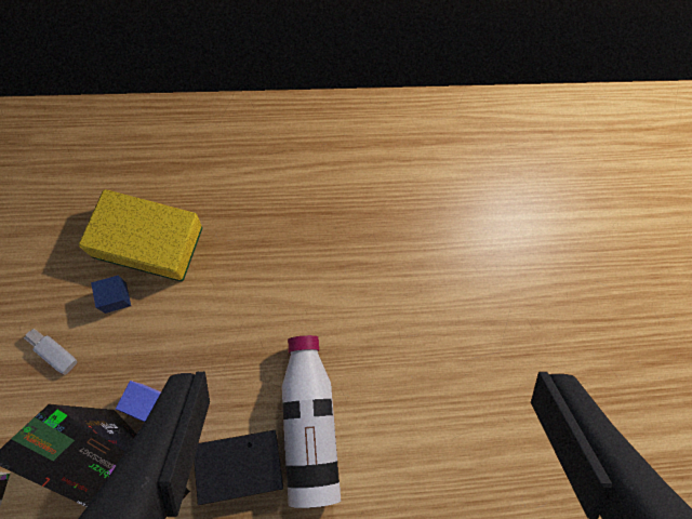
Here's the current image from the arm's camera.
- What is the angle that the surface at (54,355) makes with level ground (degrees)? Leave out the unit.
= 1
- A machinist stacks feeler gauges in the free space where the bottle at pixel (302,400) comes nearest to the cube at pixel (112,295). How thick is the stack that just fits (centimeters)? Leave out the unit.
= 16.3
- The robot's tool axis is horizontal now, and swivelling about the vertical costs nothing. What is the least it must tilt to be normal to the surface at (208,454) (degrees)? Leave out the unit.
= 90
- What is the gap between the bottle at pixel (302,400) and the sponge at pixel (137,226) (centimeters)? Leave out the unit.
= 12.6
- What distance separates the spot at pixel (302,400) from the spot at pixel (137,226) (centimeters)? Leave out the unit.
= 23.4
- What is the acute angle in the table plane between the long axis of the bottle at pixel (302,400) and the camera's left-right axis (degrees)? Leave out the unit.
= 84
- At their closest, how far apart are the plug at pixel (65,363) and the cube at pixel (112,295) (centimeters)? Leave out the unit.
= 4.9
